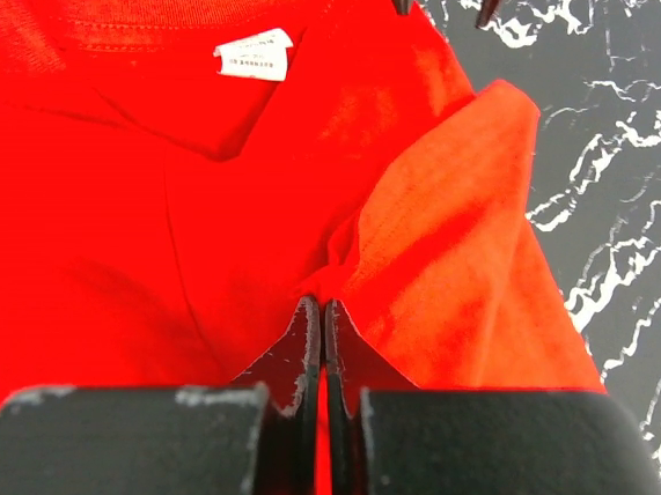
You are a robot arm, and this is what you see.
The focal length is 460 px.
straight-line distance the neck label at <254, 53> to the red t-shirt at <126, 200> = 7 cm
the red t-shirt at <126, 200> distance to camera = 14 cm
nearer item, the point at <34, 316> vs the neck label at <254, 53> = the point at <34, 316>
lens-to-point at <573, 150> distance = 26 cm
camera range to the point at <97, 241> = 13 cm
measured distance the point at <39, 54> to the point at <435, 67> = 15 cm
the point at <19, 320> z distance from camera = 12 cm
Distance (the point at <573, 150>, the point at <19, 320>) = 27 cm
